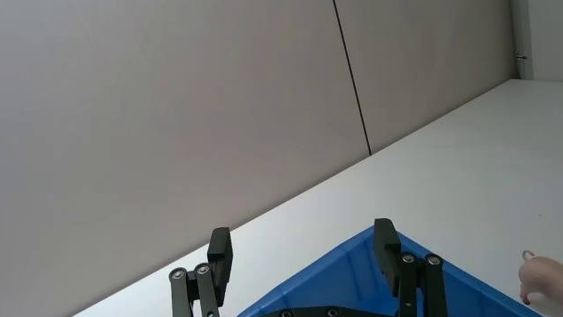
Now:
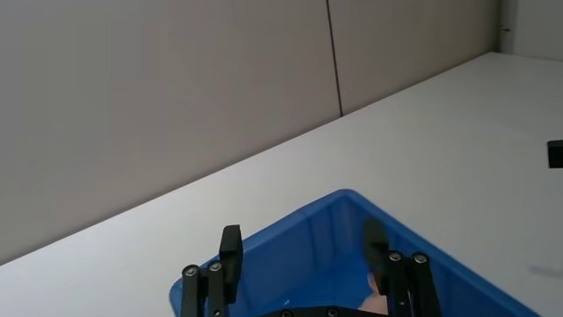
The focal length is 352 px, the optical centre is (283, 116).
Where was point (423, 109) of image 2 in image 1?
[448, 142]
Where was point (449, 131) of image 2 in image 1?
[475, 162]
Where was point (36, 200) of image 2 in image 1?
[99, 253]
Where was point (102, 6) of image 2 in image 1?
[151, 78]
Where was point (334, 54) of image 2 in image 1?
[356, 98]
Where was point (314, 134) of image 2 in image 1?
[344, 174]
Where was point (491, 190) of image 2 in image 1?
[521, 217]
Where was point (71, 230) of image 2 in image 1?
[129, 280]
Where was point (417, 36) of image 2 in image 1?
[434, 73]
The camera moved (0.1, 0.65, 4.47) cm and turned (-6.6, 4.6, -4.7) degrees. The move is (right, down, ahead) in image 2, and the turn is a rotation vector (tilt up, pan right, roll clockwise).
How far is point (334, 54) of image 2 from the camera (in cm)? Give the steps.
In image 1: (356, 98)
Lens distortion: small
Corrected for the turn = (356, 98) rotated by (6.6, -4.6, 4.7) degrees = (331, 62)
Parallax in y = 62 - 54 = 8 px, too small to triangulate
Depth: about 57.4 cm
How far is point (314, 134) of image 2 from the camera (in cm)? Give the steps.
In image 1: (344, 174)
Lens distortion: small
Corrected for the turn = (344, 174) rotated by (6.6, -4.6, 4.7) degrees = (311, 136)
Parallax in x = 311 - 314 = -3 px, too small to triangulate
Depth: about 56.6 cm
